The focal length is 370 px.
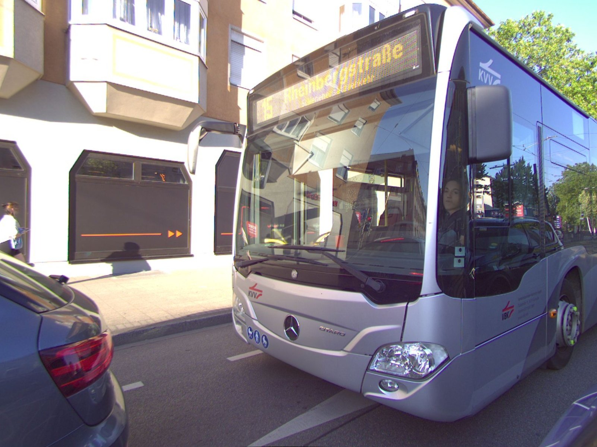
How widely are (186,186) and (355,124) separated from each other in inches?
303

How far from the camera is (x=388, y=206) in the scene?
4629 mm

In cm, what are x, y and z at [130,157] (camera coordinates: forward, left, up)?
(887, 409, 155)

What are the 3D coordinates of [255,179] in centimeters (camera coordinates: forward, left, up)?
(422, 50, 48)

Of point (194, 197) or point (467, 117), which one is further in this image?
point (194, 197)

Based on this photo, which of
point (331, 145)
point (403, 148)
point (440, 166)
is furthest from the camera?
point (331, 145)

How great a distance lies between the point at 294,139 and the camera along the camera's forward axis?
3.59 metres

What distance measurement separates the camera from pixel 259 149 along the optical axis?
4120 millimetres

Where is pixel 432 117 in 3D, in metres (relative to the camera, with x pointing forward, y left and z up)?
(2.38, -0.85, 0.65)

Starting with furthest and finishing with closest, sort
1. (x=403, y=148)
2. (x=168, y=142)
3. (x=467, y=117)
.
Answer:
1. (x=168, y=142)
2. (x=403, y=148)
3. (x=467, y=117)

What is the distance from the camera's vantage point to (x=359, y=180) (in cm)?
373

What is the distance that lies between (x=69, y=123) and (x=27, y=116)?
0.75 meters

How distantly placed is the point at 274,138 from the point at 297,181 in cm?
106

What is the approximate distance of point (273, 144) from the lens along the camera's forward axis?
3.86m

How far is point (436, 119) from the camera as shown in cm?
230

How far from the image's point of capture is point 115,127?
8.54 m

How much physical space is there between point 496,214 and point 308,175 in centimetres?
220

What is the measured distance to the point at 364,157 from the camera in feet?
9.68

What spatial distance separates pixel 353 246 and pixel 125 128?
7654mm

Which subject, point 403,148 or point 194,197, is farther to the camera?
point 194,197

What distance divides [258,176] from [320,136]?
1.02 m

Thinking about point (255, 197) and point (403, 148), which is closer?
point (403, 148)

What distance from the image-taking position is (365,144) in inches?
115
